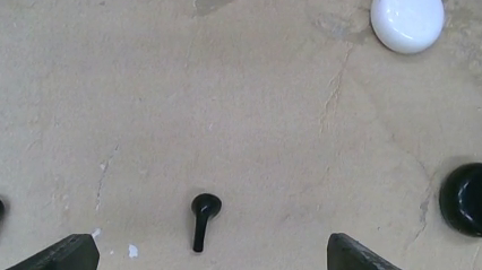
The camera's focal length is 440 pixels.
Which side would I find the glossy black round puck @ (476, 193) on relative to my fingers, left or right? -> right
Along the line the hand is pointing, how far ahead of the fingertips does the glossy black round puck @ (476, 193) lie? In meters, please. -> 0.09
